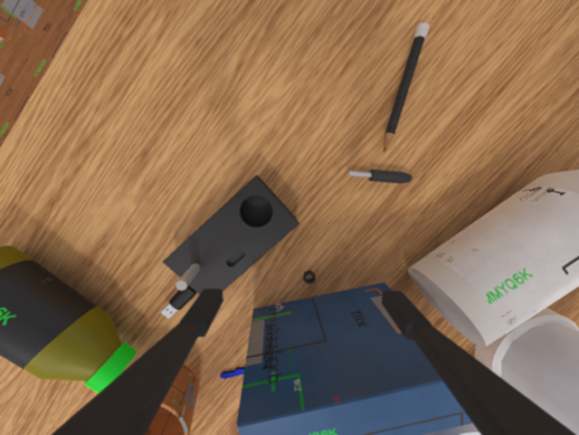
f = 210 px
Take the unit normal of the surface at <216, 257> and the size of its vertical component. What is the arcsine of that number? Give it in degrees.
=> 90°
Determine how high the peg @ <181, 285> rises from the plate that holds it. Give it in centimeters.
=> 2.5 centimetres
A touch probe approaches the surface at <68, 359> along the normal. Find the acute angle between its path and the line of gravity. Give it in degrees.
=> 36°
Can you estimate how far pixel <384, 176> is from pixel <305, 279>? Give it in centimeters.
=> 10.3 centimetres
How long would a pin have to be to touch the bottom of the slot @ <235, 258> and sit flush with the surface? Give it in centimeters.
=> 0.3 centimetres
